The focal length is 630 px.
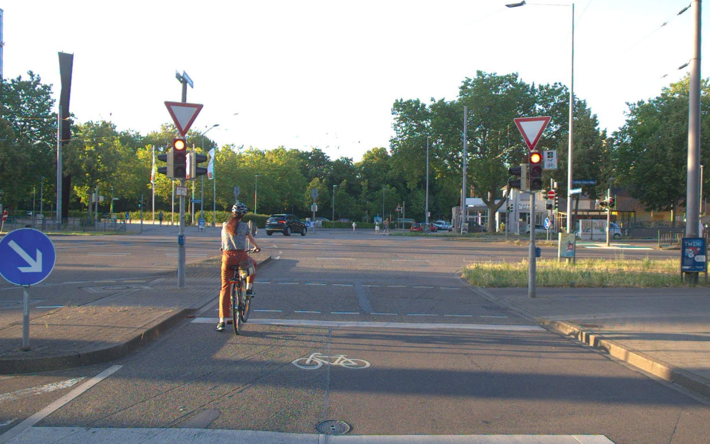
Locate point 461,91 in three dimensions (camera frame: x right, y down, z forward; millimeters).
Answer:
(11597, -13598, 68718)

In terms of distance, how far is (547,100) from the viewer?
66.7m

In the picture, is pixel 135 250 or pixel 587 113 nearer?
pixel 135 250

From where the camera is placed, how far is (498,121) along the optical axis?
2510 inches

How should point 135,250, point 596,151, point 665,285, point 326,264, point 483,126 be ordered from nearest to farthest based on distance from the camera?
point 665,285, point 326,264, point 135,250, point 596,151, point 483,126

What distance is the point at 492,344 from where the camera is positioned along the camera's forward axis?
28.0 ft

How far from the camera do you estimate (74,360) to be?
6.63 metres

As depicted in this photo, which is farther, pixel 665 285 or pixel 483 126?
pixel 483 126

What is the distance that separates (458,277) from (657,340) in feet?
34.8

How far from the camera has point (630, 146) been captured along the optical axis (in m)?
68.1

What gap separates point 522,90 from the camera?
222 ft

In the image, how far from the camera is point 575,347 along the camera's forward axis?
8.29 meters

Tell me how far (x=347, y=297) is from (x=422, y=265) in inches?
386

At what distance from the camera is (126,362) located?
695cm

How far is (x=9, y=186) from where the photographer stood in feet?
206

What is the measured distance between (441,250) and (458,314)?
19682mm

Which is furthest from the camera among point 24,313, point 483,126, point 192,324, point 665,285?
point 483,126

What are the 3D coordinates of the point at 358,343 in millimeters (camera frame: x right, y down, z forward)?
(50, 1536, 8362)

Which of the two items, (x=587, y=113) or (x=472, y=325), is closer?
(x=472, y=325)

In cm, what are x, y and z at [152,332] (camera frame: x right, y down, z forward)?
(-262, 137, 821)

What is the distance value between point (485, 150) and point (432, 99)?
7822 millimetres

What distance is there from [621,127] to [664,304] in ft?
207

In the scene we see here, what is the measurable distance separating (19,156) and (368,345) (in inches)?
2466
